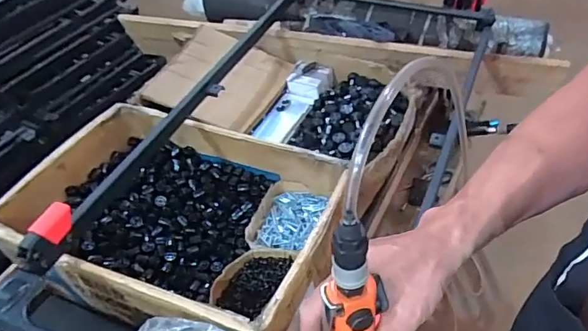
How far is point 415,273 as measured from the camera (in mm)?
367

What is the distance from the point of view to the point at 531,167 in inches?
15.80

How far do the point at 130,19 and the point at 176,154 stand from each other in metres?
0.497

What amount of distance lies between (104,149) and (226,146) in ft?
0.881

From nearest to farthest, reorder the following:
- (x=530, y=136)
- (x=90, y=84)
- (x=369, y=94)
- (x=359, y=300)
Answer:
(x=359, y=300) → (x=530, y=136) → (x=369, y=94) → (x=90, y=84)

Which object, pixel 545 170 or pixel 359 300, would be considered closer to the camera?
pixel 359 300

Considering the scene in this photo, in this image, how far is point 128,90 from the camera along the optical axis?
1.996 meters

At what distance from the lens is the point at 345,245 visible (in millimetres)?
293

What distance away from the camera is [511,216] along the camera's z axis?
0.404 m

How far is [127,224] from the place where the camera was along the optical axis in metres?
0.908

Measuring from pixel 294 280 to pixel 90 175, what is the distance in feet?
1.784

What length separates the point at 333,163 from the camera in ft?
2.685

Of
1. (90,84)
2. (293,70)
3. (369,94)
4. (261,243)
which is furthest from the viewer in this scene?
(90,84)

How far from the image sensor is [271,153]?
2.935 feet

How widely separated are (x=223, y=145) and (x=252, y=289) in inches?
11.73

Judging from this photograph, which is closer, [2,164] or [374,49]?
[374,49]

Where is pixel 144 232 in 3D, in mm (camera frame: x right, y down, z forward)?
(-272, 125, 903)

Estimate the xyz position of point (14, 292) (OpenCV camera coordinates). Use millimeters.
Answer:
(-355, 164, 640)

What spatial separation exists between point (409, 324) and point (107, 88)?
1841 millimetres

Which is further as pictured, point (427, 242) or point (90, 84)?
point (90, 84)

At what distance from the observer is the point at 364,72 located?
1.107m

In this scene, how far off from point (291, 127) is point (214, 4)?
21.82 inches

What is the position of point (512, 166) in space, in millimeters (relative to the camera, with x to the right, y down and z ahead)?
(197, 1, 409)
